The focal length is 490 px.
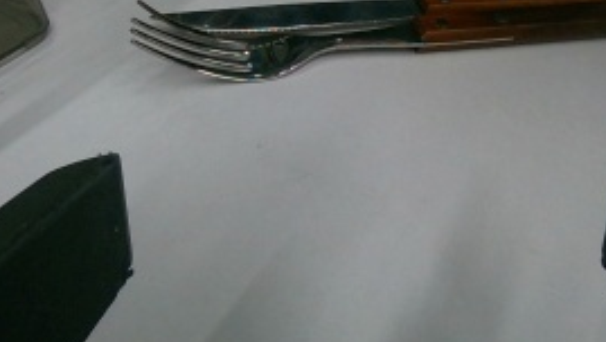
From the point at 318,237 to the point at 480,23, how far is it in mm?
113

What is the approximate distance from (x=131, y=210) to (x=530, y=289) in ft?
0.381

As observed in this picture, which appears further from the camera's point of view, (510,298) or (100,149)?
(100,149)

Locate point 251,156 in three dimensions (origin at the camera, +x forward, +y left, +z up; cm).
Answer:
(15.9, 1.6, 0.5)

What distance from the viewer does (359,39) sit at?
0.188 metres

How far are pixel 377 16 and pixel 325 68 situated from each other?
33 millimetres

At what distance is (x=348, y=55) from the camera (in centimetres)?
18.9

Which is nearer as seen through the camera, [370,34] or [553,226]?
[553,226]

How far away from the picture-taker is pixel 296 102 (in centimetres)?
17.3

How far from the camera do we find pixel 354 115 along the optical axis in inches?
6.72

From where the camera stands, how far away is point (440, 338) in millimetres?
129

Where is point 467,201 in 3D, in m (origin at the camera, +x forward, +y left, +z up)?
(0.153, -0.052, -0.009)

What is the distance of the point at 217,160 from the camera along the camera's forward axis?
0.514 feet

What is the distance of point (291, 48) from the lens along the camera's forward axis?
184 mm

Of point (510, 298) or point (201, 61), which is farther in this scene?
point (201, 61)

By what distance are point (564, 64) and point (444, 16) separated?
5.4 centimetres

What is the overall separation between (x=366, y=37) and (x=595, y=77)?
95 mm

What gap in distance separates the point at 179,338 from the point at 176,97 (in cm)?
8.2

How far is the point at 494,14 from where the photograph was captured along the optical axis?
0.635 ft

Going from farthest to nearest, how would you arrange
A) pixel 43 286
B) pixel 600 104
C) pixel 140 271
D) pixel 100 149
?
pixel 600 104 > pixel 100 149 > pixel 140 271 > pixel 43 286

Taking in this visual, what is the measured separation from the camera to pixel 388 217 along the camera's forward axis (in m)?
0.149

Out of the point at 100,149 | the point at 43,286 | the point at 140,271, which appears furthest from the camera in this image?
the point at 100,149

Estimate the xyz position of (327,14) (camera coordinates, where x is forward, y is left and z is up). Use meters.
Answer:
(0.192, -0.010, 0.063)
